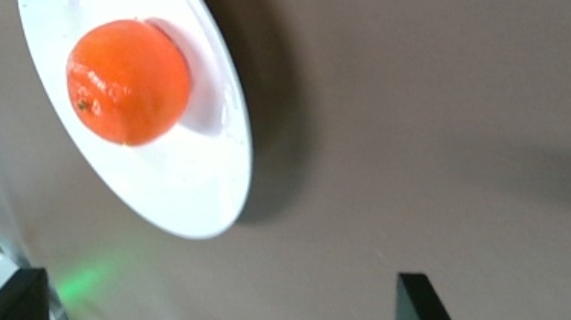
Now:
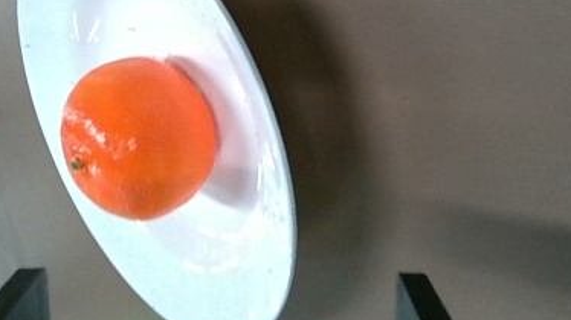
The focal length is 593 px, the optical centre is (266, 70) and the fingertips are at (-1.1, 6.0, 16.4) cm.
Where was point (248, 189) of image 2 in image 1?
[214, 121]
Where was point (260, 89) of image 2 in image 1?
[223, 48]
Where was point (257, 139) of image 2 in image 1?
[221, 84]
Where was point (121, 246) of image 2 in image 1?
[115, 167]
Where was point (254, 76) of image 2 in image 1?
[218, 39]
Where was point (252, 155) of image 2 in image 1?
[218, 96]
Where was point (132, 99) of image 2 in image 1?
[125, 56]
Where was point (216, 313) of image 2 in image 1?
[190, 214]
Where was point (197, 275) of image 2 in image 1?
[176, 186]
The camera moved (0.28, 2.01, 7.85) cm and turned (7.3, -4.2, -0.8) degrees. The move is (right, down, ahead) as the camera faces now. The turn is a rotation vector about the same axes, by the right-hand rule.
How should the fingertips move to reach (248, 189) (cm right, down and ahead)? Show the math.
Same point in image 1: (214, 121)
Lens distortion: small
Without the rotation = (214, 121) rotated by (-7.3, 4.2, 0.8) degrees = (256, 198)
Parallax in y = 198 - 189 = 9 px, too small to triangulate
Depth: about 26.9 cm
Right of the camera = (x - centre x) * depth / focal length = (248 - 266) * 26.9 / 593 = -0.8 cm
Down from the camera = (y - centre y) * depth / focal length = (189 - 70) * 26.9 / 593 = 5.4 cm
Offset = (right, down, depth) - fingertips = (-0.8, 5.4, 26.9) - (-1.1, 6.0, 16.4) = (0.3, -0.6, 10.5) cm
Is that point where the fingertips would close? no
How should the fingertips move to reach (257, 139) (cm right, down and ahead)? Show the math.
Same point in image 1: (221, 84)
Lens distortion: small, but the point shifts too little to triangulate reliably
Depth: about 25.1 cm
Right of the camera = (x - centre x) * depth / focal length = (257 - 266) * 25.1 / 593 = -0.4 cm
Down from the camera = (y - centre y) * depth / focal length = (139 - 70) * 25.1 / 593 = 2.9 cm
Offset = (right, down, depth) - fingertips = (-0.4, 2.9, 25.1) - (-1.1, 6.0, 16.4) = (0.7, -3.1, 8.7) cm
Is that point where the fingertips would close? no
